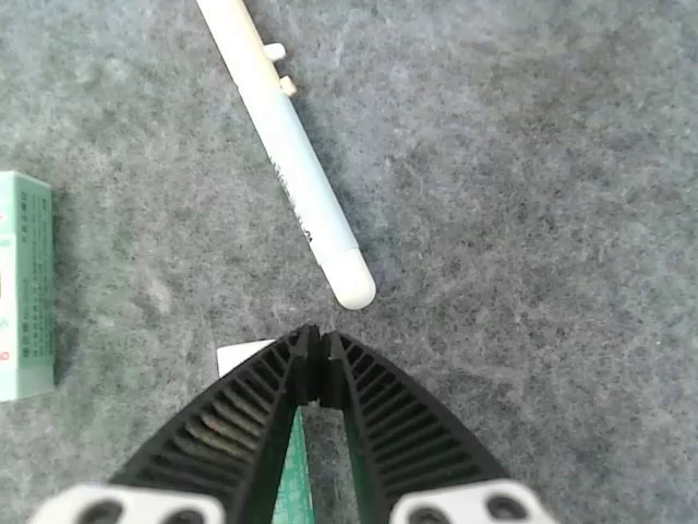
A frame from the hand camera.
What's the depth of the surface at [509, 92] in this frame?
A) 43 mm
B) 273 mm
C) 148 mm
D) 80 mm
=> C) 148 mm
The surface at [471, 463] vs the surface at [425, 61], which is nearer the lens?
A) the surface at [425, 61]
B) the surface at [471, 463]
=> B) the surface at [471, 463]
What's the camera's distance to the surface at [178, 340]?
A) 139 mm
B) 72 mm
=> A) 139 mm
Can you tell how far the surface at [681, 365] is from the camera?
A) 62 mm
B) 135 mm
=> B) 135 mm
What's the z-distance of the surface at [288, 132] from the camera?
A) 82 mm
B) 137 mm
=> B) 137 mm
